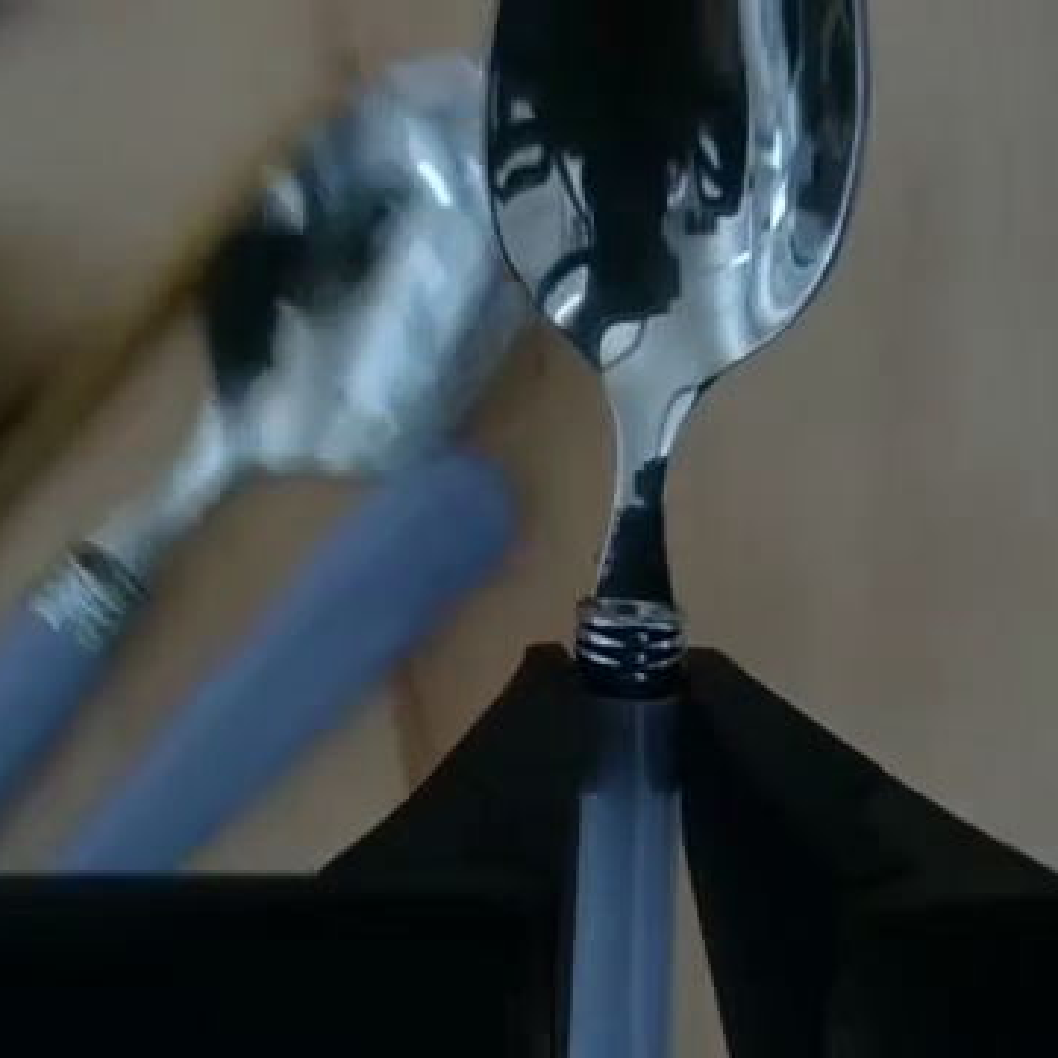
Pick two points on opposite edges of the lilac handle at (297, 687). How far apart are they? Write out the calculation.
Physical size ≈ 1.7 cm
Edge pixels: (247, 637), (334, 724)
Size in pixels = √((334 − 247)² + (724 − 637)²) = 123 px
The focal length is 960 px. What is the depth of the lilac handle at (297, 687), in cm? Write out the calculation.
Distance = focal length × physical size ÷ size in pixels = 960 × 1.7 ÷ 123 = 13.3 cm
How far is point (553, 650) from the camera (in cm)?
10.5
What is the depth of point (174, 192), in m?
0.121
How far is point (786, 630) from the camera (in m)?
0.130
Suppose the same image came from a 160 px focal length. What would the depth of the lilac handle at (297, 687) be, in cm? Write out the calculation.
Distance = focal length × physical size ÷ size in pixels = 160 × 1.7 ÷ 123 = 2.2 cm
